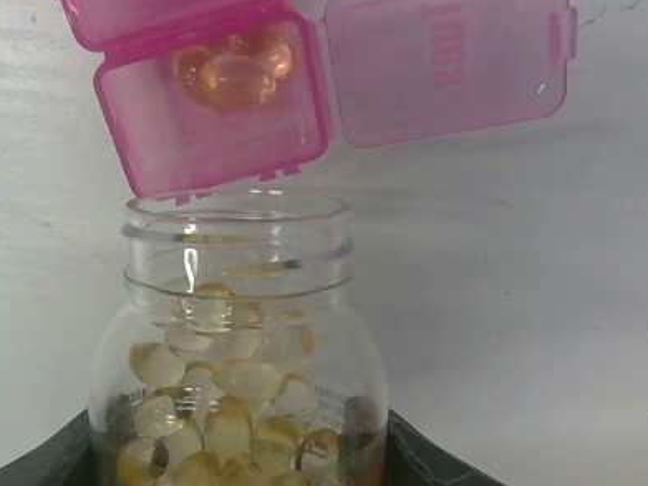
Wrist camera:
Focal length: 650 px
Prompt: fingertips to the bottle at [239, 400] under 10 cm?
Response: yes

